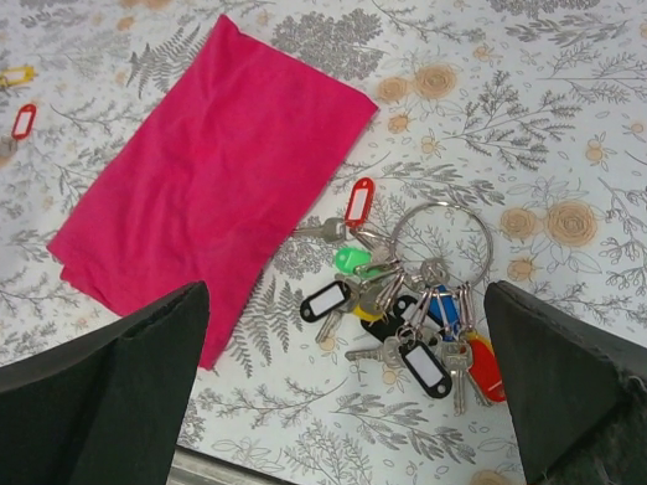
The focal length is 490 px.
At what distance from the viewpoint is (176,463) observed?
406 millimetres

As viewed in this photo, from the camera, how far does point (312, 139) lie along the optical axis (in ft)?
1.47

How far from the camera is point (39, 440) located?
0.237 ft

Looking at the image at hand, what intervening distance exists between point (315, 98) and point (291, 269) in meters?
0.17

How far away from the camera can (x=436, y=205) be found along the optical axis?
0.41m

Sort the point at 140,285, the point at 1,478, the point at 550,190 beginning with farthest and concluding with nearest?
the point at 140,285, the point at 550,190, the point at 1,478

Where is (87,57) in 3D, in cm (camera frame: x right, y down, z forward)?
(-28.3, -22.2, 58.9)

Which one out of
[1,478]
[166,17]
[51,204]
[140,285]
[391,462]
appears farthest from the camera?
[166,17]

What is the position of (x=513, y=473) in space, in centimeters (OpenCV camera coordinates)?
(13.5, 16.3, 33.7)

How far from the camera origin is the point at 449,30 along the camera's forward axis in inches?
18.34

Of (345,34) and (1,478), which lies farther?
(345,34)

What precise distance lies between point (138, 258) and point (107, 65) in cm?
26.9

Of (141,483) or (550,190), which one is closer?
(141,483)

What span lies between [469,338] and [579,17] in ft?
1.04

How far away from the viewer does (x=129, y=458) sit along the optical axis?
10.1 centimetres

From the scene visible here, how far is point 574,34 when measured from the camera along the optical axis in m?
0.43

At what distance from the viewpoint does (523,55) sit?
0.44 m

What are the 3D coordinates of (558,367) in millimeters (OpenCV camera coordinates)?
(49, 26, 98)

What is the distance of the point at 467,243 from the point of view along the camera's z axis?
0.40 metres

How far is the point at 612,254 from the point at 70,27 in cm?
66.0

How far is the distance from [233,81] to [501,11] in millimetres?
273

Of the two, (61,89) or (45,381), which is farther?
(61,89)

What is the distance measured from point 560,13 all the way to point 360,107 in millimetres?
212
